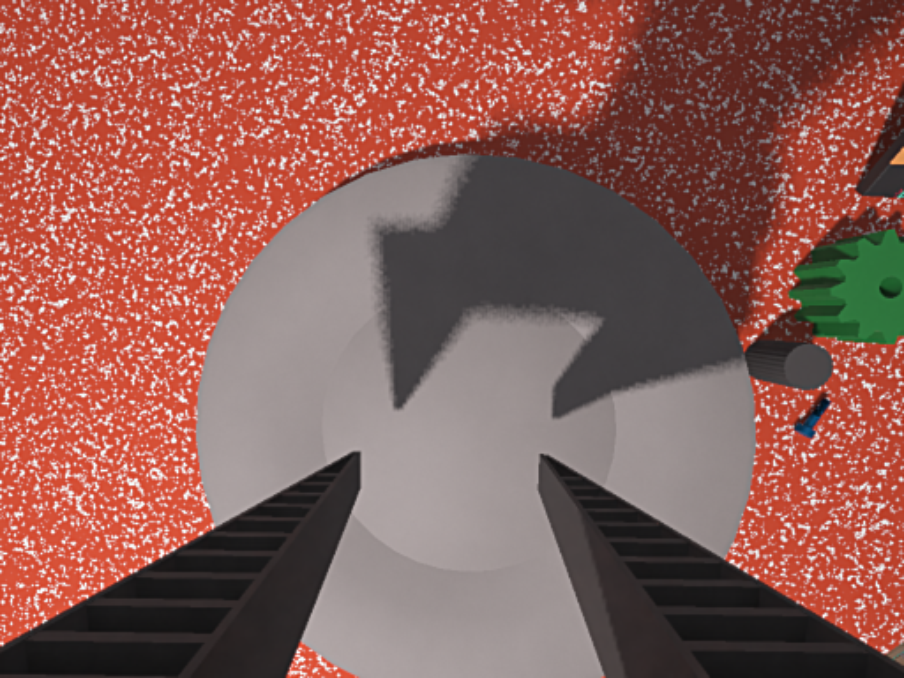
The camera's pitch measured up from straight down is 5°.
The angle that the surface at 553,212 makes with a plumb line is 70°.
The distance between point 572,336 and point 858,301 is 12 cm.
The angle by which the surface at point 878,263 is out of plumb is 90°.
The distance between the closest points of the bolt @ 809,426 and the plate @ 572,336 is 3 cm.
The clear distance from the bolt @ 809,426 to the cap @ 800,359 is 2 cm.
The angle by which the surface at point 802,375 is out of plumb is 90°.
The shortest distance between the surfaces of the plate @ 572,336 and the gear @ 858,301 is 4 cm.
